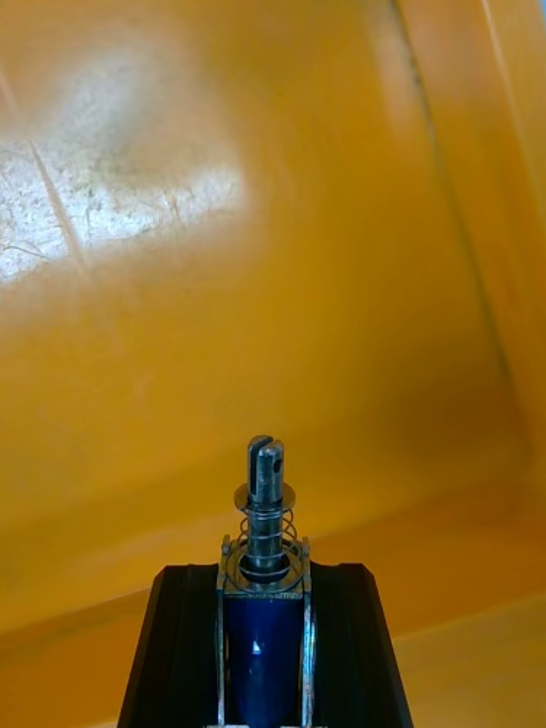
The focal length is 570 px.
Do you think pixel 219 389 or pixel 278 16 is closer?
pixel 278 16

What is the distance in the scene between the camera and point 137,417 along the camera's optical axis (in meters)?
0.26

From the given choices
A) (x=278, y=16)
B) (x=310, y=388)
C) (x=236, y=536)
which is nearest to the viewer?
(x=278, y=16)

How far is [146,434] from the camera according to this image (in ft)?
0.84

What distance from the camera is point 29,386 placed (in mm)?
251

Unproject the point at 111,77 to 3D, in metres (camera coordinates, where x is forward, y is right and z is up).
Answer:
(0.213, -0.063, 0.112)

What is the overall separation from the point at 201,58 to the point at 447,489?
0.689ft

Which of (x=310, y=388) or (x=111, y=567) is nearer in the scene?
(x=310, y=388)

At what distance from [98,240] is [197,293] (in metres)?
0.05

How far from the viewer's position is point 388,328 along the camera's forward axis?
0.24 m

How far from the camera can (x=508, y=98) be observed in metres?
0.15

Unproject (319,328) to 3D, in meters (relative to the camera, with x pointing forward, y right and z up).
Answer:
(0.242, 0.020, 0.015)

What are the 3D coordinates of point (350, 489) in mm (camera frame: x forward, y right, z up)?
(264, 35, -56)

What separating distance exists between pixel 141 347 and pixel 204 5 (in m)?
0.14

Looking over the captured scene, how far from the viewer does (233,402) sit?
0.25m

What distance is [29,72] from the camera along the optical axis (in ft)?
0.70

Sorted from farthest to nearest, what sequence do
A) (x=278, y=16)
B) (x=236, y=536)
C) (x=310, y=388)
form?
(x=236, y=536) > (x=310, y=388) > (x=278, y=16)

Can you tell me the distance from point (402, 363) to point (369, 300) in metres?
0.03

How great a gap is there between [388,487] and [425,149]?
0.15m

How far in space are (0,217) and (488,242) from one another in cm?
19.4

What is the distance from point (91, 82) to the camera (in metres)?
0.21

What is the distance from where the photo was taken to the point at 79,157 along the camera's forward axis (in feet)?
0.73

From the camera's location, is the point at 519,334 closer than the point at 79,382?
Yes
